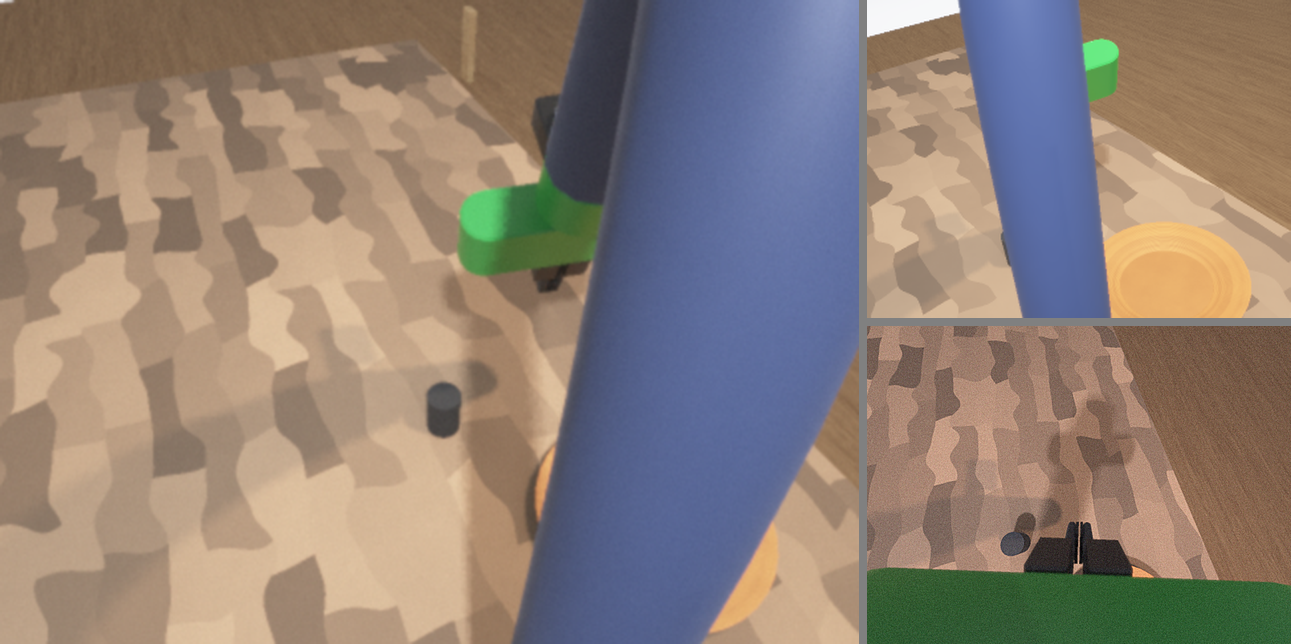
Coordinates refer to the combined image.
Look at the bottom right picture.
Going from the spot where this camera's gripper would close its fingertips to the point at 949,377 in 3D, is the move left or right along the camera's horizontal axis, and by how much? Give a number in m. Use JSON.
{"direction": "left", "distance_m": 0.304}

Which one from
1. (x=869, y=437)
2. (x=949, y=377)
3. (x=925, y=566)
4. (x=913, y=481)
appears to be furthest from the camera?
(x=949, y=377)

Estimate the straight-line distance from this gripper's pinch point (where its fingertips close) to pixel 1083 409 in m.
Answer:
0.33

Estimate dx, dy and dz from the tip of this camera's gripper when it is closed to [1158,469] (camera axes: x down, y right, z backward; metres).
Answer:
(-0.074, 0.170, -0.218)

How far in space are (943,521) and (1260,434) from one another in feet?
7.81

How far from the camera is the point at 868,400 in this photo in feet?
1.11

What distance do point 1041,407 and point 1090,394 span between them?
0.415 ft

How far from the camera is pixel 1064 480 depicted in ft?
1.04

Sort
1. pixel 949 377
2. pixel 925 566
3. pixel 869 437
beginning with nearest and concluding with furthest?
pixel 925 566, pixel 869 437, pixel 949 377

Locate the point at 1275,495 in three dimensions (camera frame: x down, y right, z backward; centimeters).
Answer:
(8.5, 162.4, -132.2)

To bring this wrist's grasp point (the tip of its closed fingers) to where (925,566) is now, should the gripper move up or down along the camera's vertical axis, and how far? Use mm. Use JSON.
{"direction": "down", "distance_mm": 90}

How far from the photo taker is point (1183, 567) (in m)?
0.28

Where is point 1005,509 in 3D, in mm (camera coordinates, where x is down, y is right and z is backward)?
(45, -133, -291)

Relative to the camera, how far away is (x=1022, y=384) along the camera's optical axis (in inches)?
15.21

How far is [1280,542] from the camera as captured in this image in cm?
119.8

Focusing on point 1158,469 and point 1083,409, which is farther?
point 1083,409

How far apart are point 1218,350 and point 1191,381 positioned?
695 millimetres

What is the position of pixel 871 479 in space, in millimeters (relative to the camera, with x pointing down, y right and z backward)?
(-10, -375, -289)

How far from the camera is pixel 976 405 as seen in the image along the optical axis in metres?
0.36

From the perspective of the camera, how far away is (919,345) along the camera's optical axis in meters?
0.40

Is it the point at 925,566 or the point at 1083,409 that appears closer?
the point at 925,566

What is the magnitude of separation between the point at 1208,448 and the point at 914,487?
187.1cm

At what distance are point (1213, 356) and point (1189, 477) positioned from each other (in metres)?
1.63

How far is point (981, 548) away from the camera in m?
0.27

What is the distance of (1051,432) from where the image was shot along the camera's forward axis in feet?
1.15

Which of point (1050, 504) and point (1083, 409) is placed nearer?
point (1050, 504)

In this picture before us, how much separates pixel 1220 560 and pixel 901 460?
1.67m
